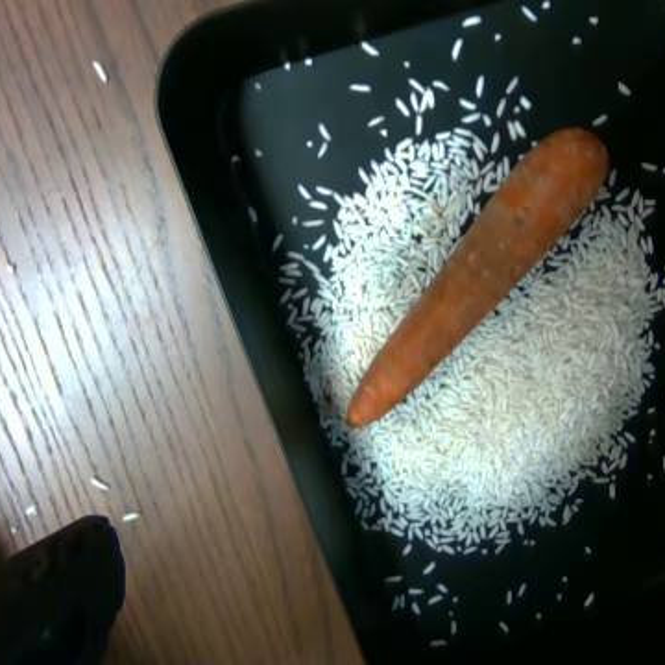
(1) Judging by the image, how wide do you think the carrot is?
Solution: About 2.3cm.
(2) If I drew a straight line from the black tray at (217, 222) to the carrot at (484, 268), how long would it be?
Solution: About 8.8cm.
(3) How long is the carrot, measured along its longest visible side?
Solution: About 12.3cm.
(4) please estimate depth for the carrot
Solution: About 19.9cm.
